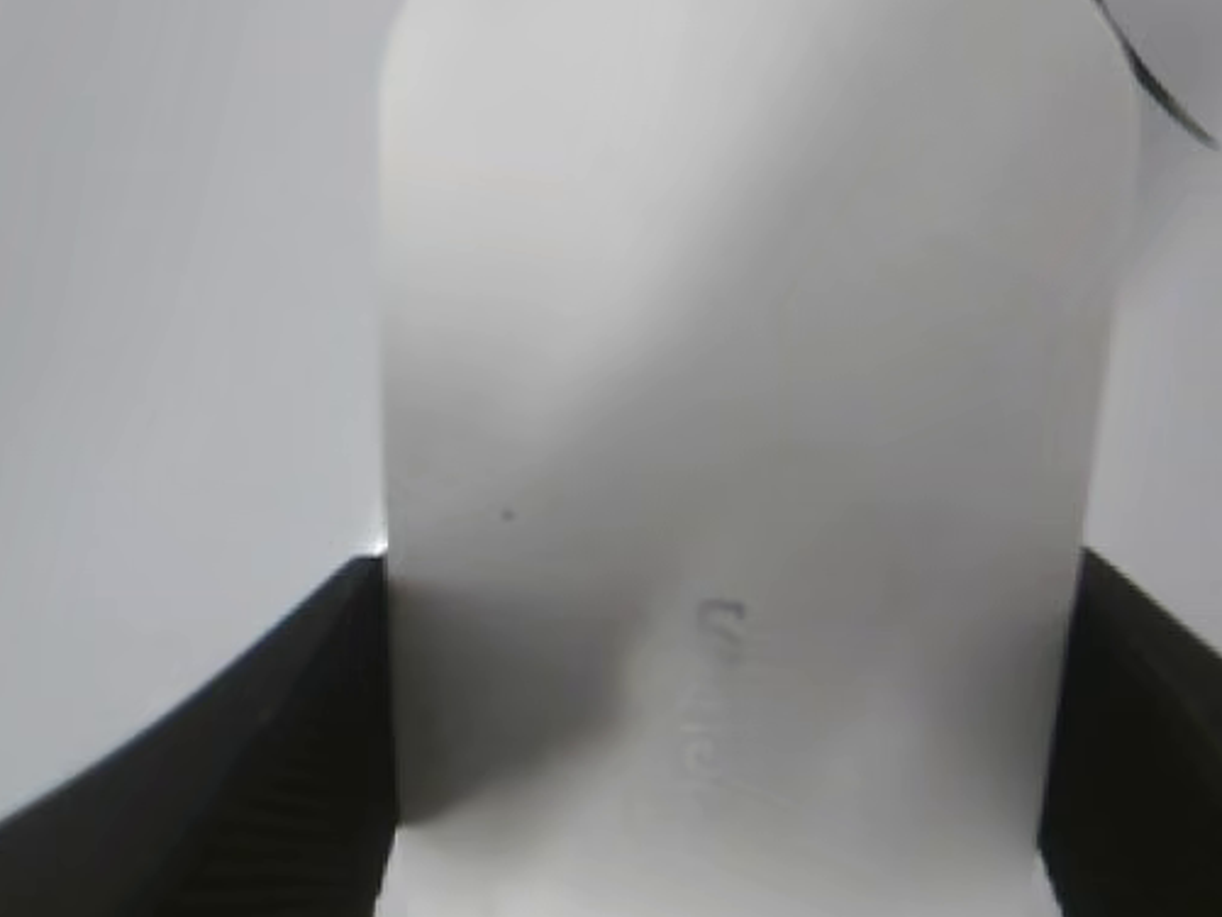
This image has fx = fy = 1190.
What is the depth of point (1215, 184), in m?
0.222
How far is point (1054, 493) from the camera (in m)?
0.099
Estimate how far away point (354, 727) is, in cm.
9.8
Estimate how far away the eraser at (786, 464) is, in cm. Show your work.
True span: about 5.9 cm
Endpoints: (386, 464), (1089, 464)
Apparent span = 1089 - 386 = 703 px
Depth = focal length * true span / apparent span = 1190 * 5.9 / 703 = 10.0 cm
